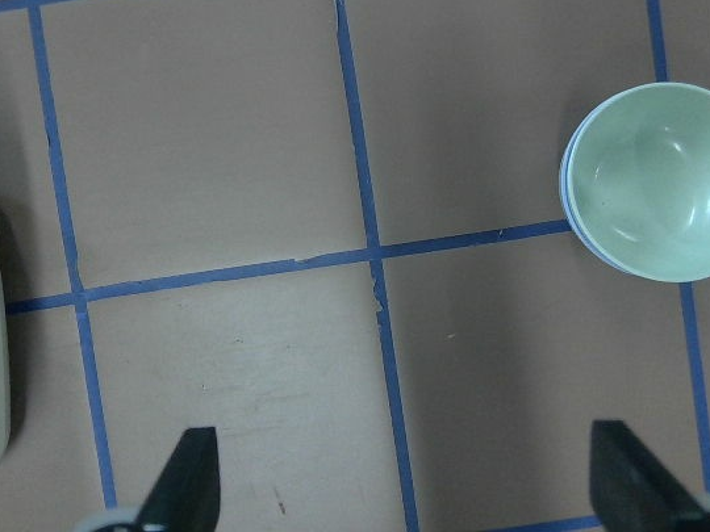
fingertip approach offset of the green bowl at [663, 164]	12.4 in.
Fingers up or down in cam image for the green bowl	Up.
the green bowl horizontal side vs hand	Right.
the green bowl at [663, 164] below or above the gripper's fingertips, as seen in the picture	Above.
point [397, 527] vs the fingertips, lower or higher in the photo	Lower.
